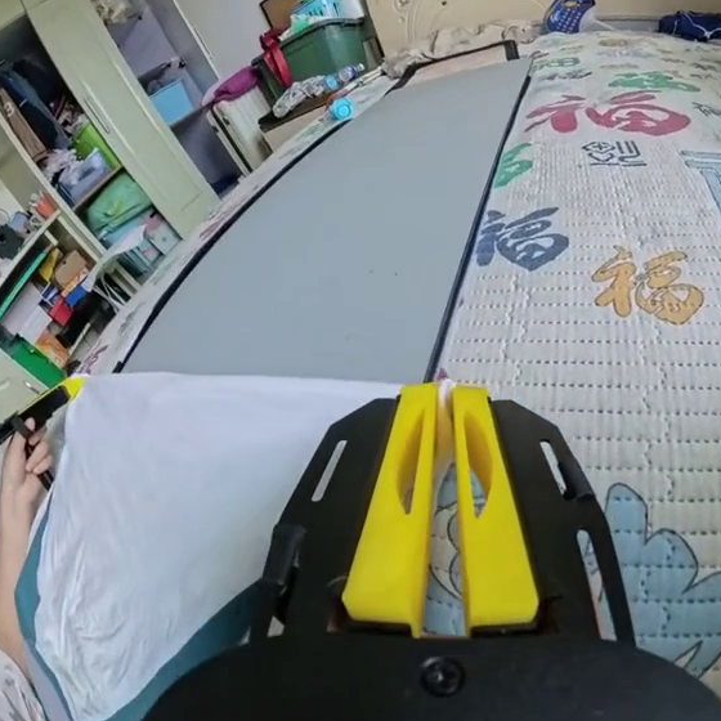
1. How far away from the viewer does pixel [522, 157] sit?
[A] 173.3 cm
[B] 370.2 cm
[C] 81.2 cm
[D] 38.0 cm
D
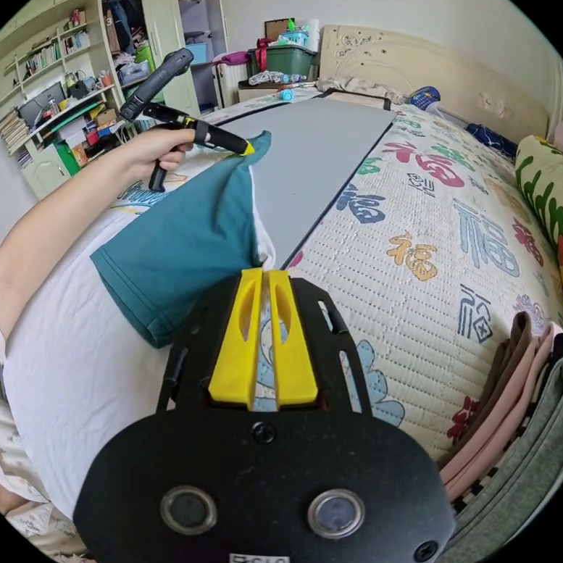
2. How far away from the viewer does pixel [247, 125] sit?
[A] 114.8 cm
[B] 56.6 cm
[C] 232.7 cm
B
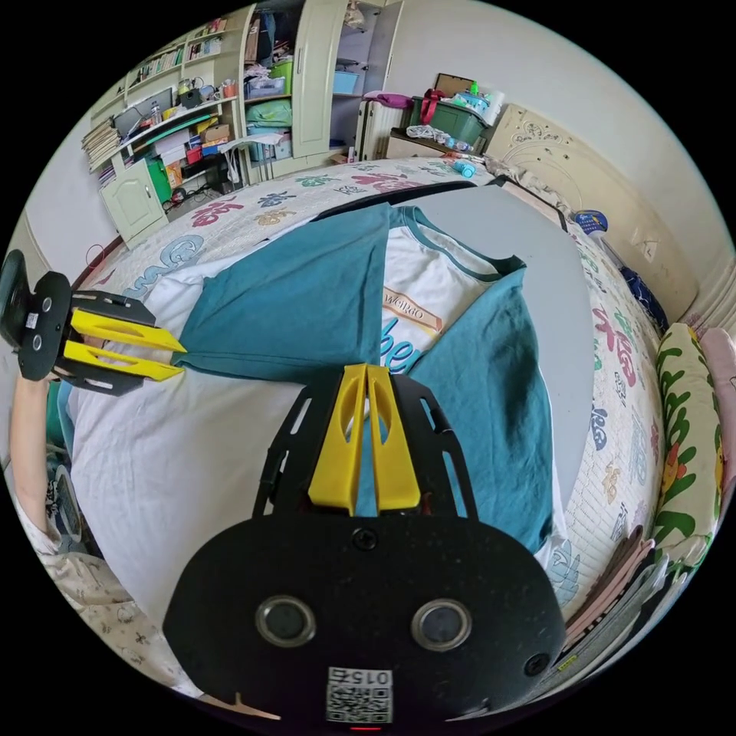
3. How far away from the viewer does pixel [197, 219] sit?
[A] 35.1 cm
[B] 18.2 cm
A
